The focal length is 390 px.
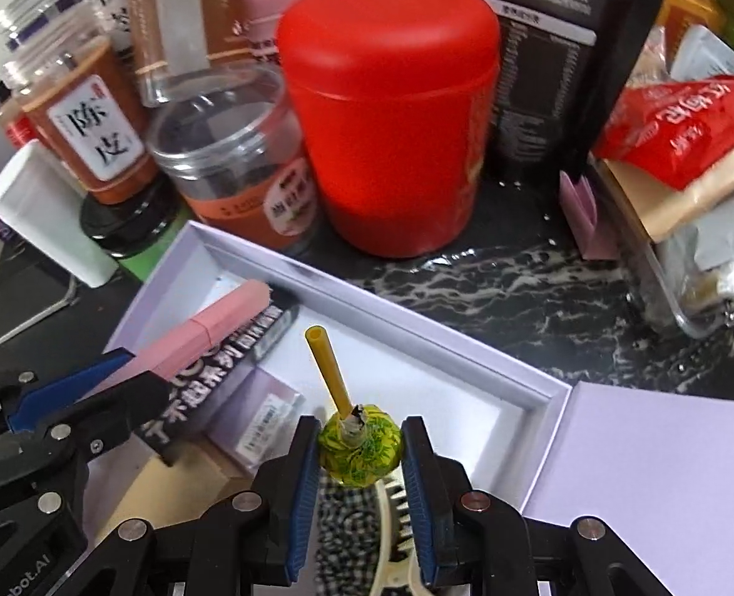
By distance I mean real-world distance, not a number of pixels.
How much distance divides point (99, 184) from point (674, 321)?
336mm

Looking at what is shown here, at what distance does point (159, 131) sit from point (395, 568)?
236 millimetres

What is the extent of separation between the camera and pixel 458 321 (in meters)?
0.23

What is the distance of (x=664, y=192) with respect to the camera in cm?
15.6

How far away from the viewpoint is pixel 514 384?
6.79 inches

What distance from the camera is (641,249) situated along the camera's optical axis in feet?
0.62

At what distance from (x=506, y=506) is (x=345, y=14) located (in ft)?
0.57

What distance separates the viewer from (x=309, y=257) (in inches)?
9.99

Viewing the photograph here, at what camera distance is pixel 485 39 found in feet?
0.40

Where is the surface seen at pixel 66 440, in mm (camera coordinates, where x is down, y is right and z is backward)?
(39, -86, -79)

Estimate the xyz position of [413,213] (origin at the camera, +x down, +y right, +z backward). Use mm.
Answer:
(-45, 25, -202)

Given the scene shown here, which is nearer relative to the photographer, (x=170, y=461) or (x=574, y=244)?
(x=170, y=461)

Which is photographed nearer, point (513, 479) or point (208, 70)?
point (208, 70)

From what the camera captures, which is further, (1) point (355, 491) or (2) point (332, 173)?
(2) point (332, 173)

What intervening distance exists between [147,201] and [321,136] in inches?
4.45

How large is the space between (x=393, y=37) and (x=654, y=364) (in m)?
0.24

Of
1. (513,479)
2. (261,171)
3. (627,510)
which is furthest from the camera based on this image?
(261,171)

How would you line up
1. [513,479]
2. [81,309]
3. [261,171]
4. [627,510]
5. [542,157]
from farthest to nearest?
[81,309] > [542,157] > [261,171] > [513,479] > [627,510]

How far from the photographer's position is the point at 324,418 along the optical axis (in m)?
0.20

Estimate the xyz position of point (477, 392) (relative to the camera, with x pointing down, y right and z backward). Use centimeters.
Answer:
(5.1, 6.1, -20.2)

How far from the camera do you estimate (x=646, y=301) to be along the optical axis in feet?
0.66

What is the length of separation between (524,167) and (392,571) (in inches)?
10.09

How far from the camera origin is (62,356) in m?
0.25
